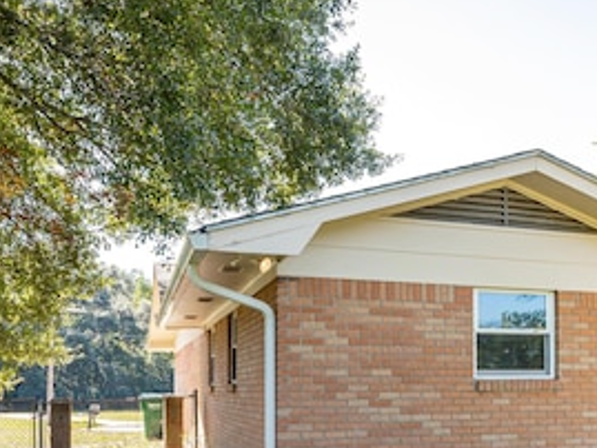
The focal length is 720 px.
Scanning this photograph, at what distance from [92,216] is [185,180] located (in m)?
4.78

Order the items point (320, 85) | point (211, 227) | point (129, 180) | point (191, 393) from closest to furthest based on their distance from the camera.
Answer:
point (211, 227) → point (129, 180) → point (320, 85) → point (191, 393)

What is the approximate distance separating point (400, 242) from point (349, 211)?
0.83 metres

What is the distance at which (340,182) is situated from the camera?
1418 centimetres

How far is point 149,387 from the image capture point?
54.0 m

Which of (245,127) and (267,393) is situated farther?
(245,127)

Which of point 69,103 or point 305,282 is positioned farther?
point 69,103

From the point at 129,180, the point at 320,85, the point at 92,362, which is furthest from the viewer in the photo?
the point at 92,362

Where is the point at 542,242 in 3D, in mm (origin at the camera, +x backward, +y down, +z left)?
(-8050, 202, -2822)

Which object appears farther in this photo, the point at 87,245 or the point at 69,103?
the point at 87,245

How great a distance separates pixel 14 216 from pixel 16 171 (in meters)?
0.88

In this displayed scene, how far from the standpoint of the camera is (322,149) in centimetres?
1238

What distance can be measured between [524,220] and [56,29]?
5649 millimetres

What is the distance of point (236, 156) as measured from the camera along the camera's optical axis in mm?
9545

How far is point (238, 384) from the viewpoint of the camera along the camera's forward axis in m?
9.80

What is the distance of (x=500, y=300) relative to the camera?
26.0 feet

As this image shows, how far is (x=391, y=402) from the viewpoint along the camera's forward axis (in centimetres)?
735

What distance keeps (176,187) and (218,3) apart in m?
2.10

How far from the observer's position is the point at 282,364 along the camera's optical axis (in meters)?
7.19

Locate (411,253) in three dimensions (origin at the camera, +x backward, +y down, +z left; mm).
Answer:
(-7729, 323, -1227)

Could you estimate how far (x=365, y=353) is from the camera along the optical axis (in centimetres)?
740

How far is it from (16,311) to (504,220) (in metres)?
8.83

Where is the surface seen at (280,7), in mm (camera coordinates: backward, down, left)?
(-8878, -2450, 128)
